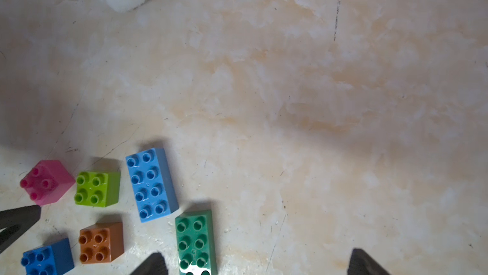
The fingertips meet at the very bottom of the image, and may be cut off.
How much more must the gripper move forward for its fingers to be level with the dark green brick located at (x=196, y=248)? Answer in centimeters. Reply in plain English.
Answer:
8cm.
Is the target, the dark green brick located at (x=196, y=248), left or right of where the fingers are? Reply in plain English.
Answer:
I'd say left.
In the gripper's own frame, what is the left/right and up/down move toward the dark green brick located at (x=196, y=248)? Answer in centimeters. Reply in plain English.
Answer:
Go 6cm left and 9cm down.
